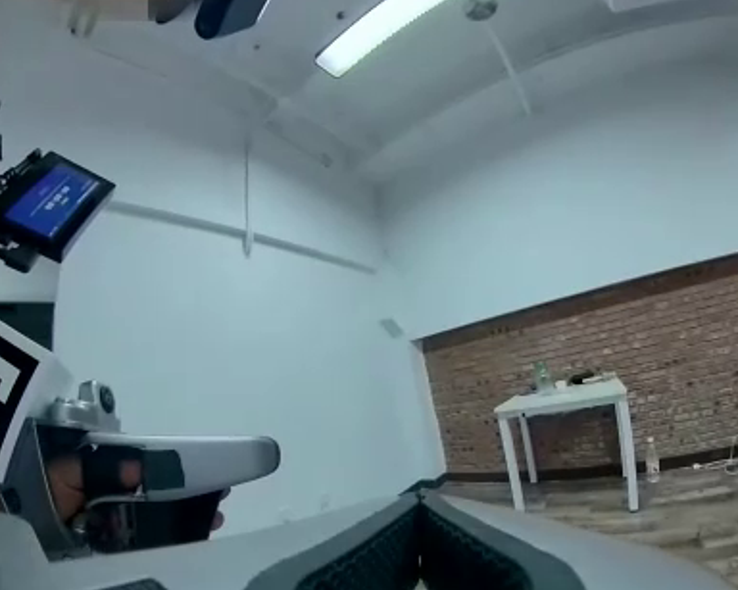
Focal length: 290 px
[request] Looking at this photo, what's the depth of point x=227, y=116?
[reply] About 2053 millimetres.
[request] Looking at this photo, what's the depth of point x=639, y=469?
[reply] About 1270 millimetres.
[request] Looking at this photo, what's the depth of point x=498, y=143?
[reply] About 2338 millimetres.
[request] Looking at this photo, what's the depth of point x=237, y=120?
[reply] About 2107 millimetres.
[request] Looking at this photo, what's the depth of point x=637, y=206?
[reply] About 1529 millimetres.
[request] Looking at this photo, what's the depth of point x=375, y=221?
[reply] About 3043 millimetres.
